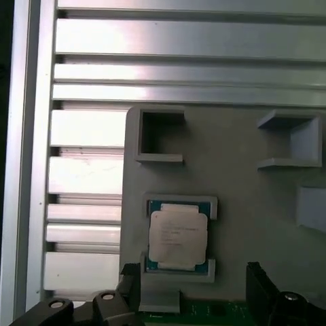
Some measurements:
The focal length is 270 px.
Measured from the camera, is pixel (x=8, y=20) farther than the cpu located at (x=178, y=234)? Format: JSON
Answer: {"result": true}
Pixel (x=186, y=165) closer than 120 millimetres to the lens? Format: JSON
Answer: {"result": false}
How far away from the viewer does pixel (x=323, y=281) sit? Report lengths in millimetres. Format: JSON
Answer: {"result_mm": 208}
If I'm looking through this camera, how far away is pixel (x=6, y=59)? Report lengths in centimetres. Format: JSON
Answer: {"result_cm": 110.9}
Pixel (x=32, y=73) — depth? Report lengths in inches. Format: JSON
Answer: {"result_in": 9.4}
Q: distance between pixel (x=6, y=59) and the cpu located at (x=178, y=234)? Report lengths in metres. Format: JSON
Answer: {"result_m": 1.204}
